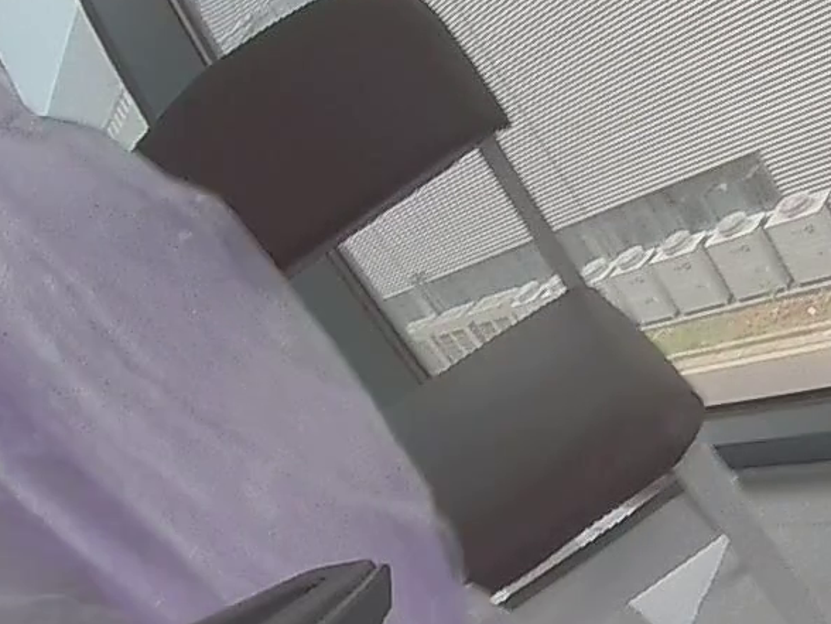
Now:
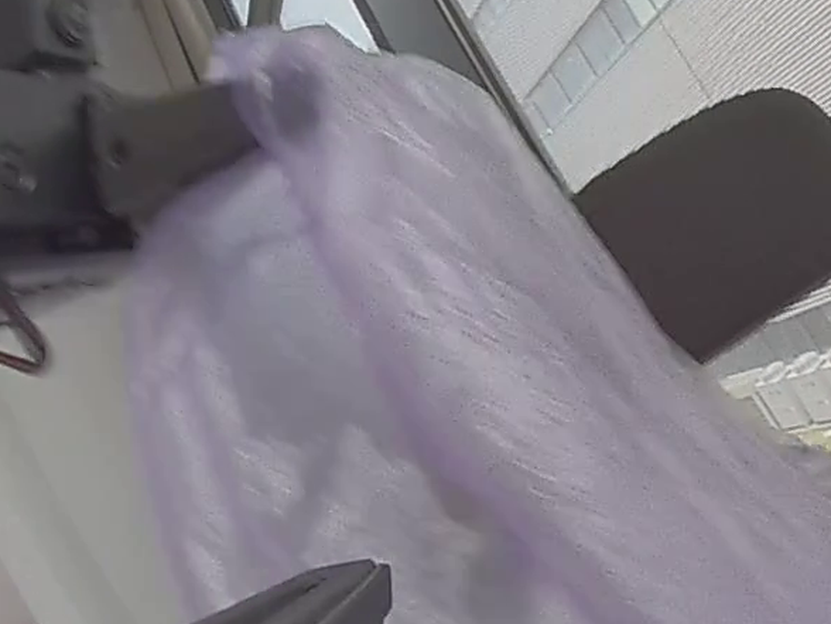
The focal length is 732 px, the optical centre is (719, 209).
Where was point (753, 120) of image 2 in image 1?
[351, 12]
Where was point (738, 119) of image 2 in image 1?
[336, 10]
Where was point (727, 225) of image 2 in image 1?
[324, 120]
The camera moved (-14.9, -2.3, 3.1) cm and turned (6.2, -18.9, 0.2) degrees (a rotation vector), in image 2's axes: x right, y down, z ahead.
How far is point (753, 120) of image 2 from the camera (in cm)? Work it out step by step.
Same point in image 1: (351, 12)
Lens distortion: too large to triangulate
Depth ≈ 69.6 cm
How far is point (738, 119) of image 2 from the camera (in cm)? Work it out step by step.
Same point in image 1: (336, 10)
Lens distortion: too large to triangulate
Depth ≈ 69.9 cm
